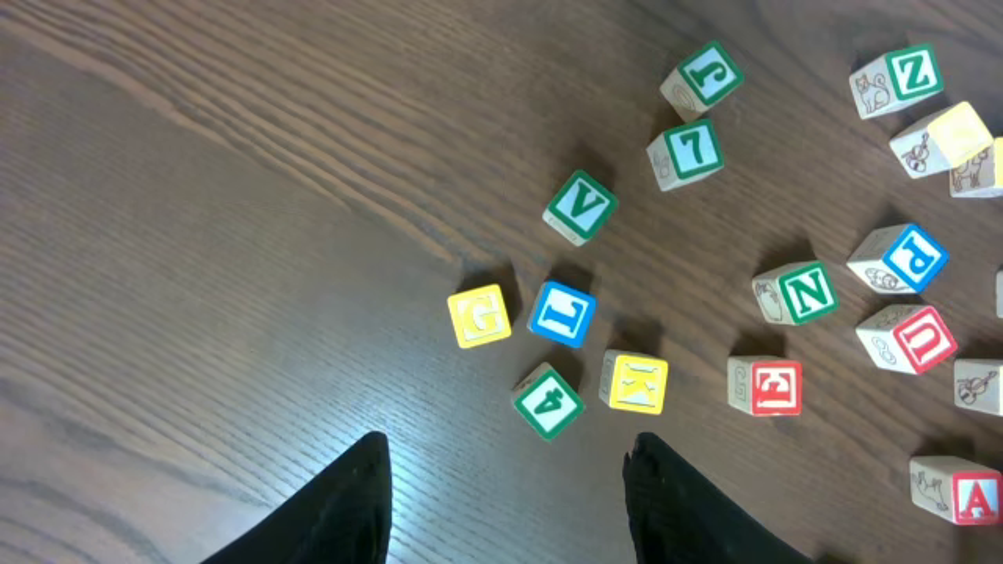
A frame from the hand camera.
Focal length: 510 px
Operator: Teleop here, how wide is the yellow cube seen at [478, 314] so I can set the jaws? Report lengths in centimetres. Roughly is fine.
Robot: Approximately 3 centimetres
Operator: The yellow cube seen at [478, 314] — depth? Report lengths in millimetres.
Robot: Approximately 283 millimetres
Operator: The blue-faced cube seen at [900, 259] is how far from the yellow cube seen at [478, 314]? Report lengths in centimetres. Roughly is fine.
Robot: Approximately 24 centimetres
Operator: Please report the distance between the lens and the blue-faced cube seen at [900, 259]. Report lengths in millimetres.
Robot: Approximately 290 millimetres
